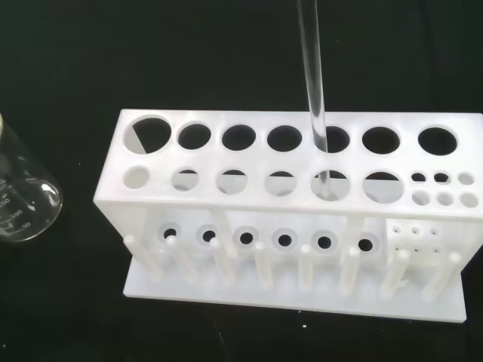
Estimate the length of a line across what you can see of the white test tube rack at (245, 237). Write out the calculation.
Real span ≈ 13.1 cm
Edges: (287, 308), (289, 113)
Span in the image = sqrt((289 - 287)^2 + (308 - 113)^2) = 195 px
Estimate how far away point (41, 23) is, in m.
0.506
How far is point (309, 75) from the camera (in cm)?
22.3
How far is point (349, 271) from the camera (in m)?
0.277
